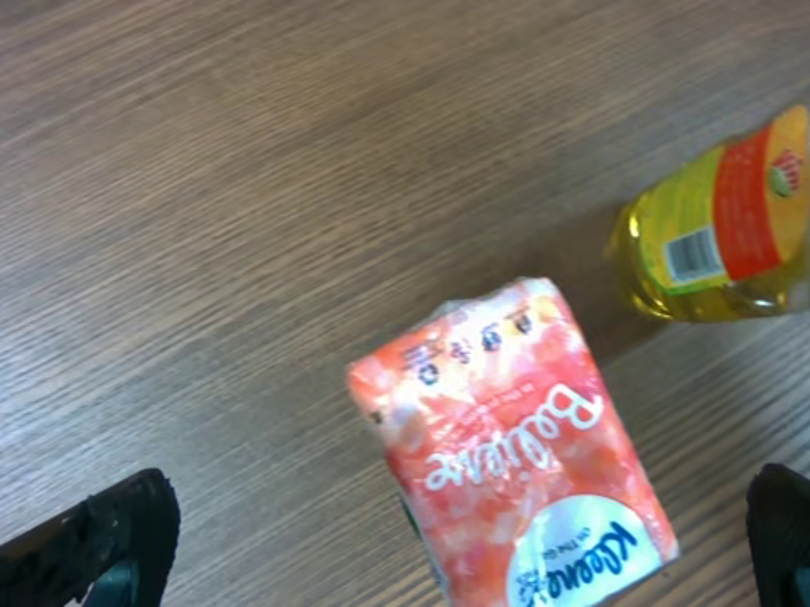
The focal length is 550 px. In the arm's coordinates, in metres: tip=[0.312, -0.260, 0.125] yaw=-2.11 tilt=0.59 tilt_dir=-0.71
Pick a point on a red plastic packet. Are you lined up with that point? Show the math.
Red plastic packet: pixel (483, 398)
Where the gripper would land: (446, 472)
Error right in the image ≈ 0.008 m
Error up in the image ≈ 0.015 m
Image right, in the arm's axes = (cos(yaw), sin(yaw)) = (cos(-2.11), sin(-2.11)) = (-0.513, -0.858)
Image up, in the arm's axes = (-sin(yaw), cos(yaw)) = (0.858, -0.513)
Move = error right × image right + error up × image up = 0.008 × (-0.513, -0.858) + 0.015 × (0.858, -0.513) = (0.009, -0.015) m
Goal = tip + move = (0.312, -0.260) + (0.009, -0.015) = (0.321, -0.275) m
Length of the move = √(0.009² + (-0.015)²) = 0.017 m
Lined up (within 0.02 m)? 0.017 < 0.02, so yes
